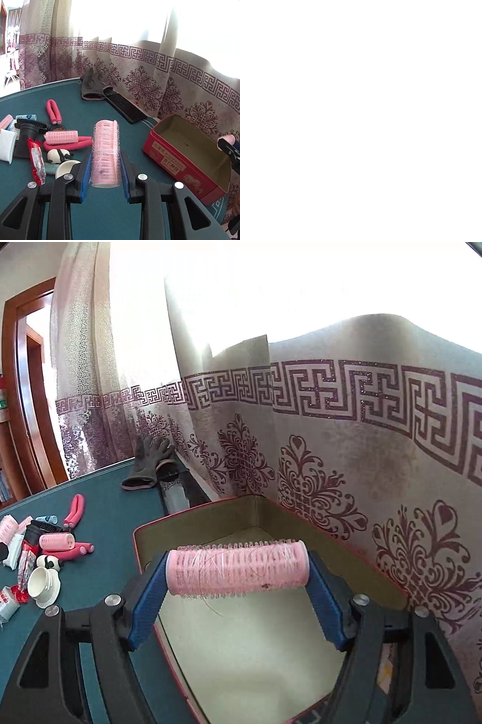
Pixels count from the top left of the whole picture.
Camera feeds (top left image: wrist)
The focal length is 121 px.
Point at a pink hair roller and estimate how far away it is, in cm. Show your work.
Position in the image: (105, 153)
Edge pixels: (92, 154), (118, 153)
Size in pixels = √((118 − 92)² + (154 − 153)²) = 26 px
Real size ≈ 2.5 cm
Depth = focal length × real size ÷ size in pixels = 121 × 2.5 ÷ 26 = 11.6 cm
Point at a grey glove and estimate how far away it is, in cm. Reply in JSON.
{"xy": [92, 88], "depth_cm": 46.5}
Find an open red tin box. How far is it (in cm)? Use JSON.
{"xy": [178, 157], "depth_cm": 20.3}
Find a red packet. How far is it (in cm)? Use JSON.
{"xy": [36, 161], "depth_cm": 19.1}
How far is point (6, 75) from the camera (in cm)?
234.5
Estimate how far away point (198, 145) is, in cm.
30.5
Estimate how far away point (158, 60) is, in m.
0.288
